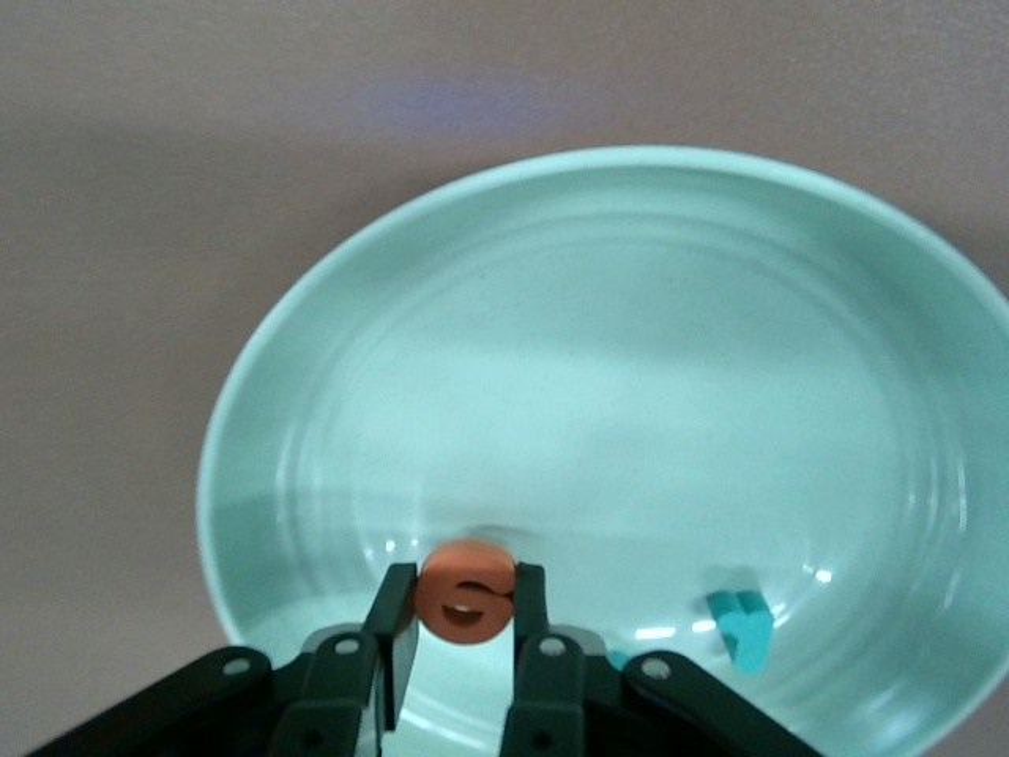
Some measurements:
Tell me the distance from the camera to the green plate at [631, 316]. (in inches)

5.5

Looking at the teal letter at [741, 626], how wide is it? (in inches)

0.6

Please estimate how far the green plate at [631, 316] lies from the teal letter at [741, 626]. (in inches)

3.7

